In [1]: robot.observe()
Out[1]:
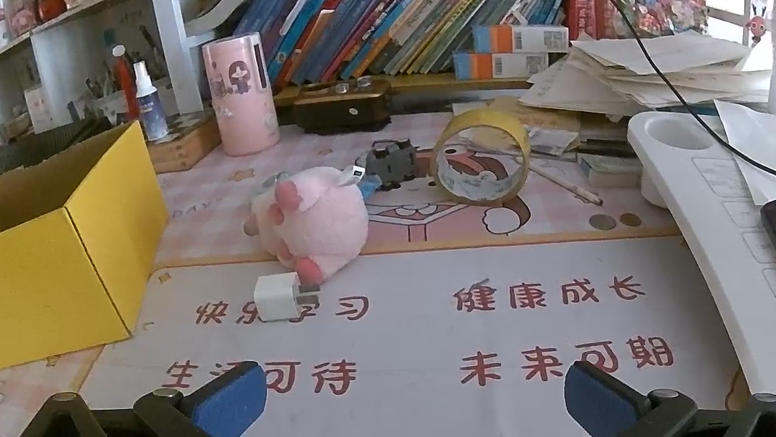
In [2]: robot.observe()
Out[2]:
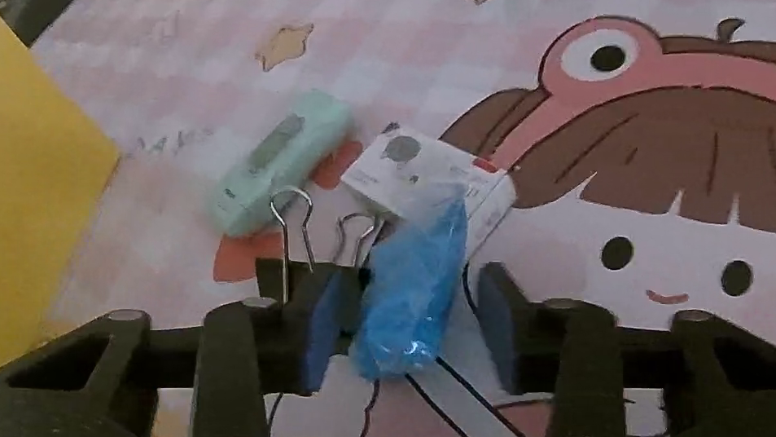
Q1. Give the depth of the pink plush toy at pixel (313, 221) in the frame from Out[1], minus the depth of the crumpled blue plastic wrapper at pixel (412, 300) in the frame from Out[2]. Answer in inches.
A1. 6.7 inches

